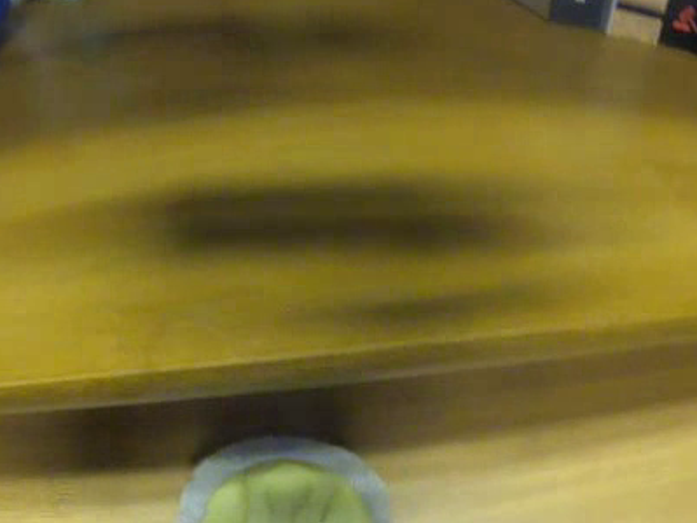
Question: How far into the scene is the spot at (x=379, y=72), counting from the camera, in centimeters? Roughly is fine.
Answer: 19

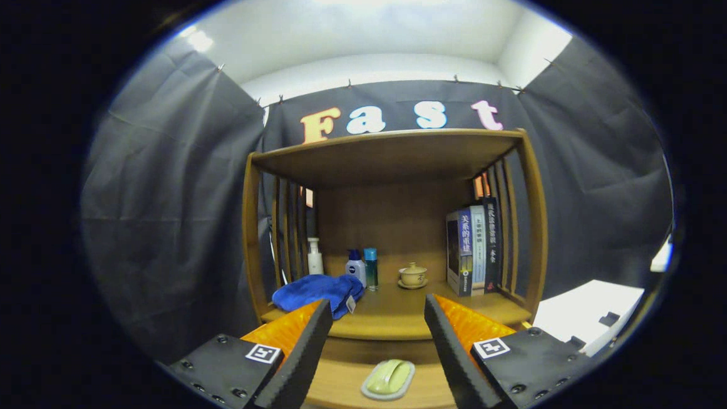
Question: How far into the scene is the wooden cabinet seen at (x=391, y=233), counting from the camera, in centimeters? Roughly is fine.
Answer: 67

